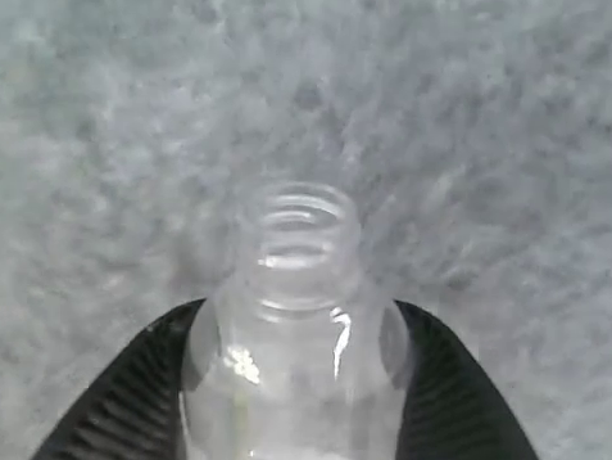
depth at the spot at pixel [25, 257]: 6.0 inches
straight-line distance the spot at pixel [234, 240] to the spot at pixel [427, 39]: 2.5 inches
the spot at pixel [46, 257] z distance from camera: 5.9 inches
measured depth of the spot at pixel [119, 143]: 5.3 inches
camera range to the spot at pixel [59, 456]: 3.4 inches
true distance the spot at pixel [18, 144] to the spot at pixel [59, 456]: 3.2 inches
